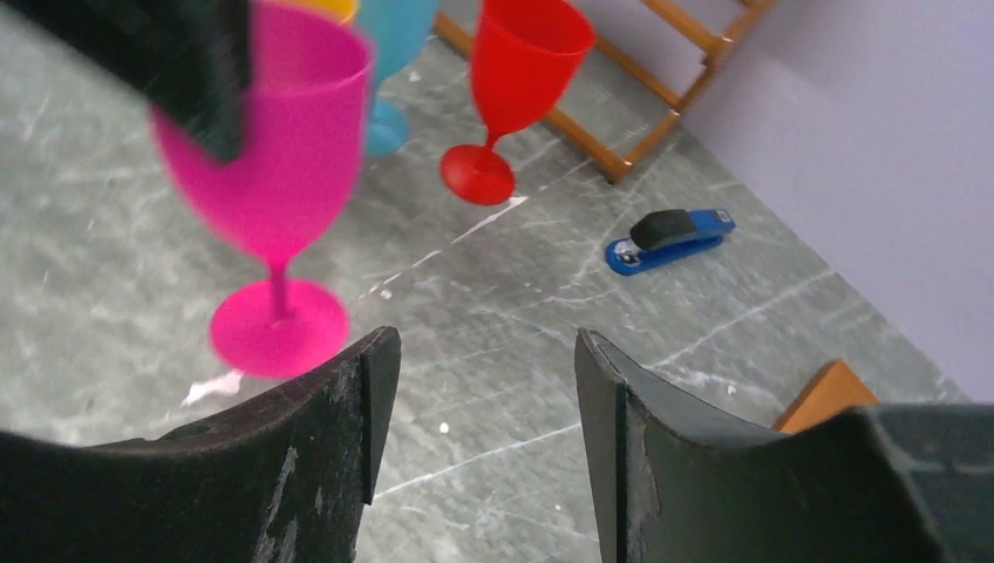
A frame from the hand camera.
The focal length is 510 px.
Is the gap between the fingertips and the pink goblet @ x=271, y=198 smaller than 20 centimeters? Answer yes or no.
yes

